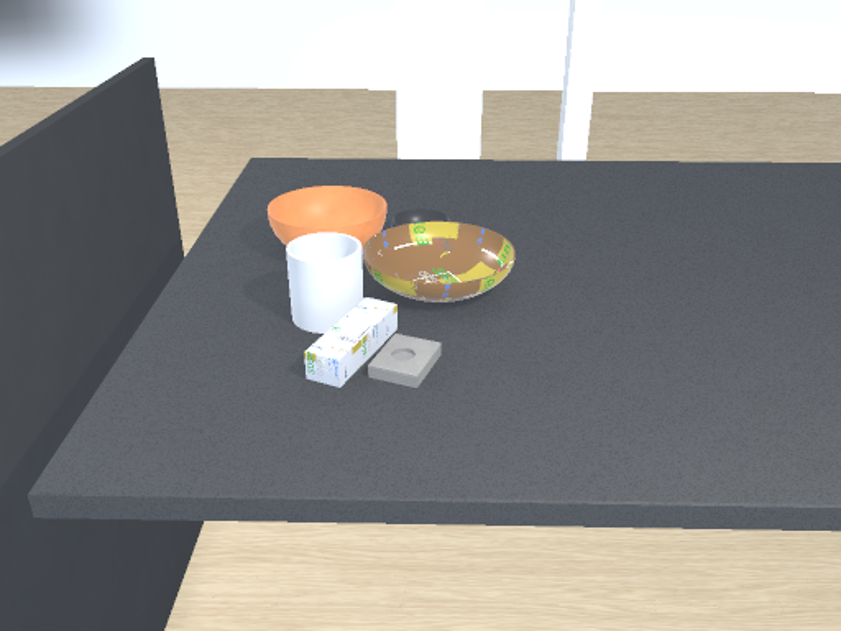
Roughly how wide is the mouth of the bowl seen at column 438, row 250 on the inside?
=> 189 mm
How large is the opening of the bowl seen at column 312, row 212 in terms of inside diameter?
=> 158 mm
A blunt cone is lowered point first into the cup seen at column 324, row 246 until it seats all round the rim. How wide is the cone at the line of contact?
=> 78 mm
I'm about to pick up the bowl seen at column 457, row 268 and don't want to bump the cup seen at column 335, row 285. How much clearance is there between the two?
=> 17 mm
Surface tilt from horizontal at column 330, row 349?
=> 2 deg
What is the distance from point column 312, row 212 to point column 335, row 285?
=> 296 mm
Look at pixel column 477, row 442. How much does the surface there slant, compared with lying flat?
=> 0 deg
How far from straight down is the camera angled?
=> 61 deg
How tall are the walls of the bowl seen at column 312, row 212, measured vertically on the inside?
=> 67 mm
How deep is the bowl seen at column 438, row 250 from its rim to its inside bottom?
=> 48 mm
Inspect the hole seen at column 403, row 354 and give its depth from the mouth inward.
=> 5 mm
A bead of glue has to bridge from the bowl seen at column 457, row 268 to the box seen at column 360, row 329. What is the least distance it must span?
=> 30 mm
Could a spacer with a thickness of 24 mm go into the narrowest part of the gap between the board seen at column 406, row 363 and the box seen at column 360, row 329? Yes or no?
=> no
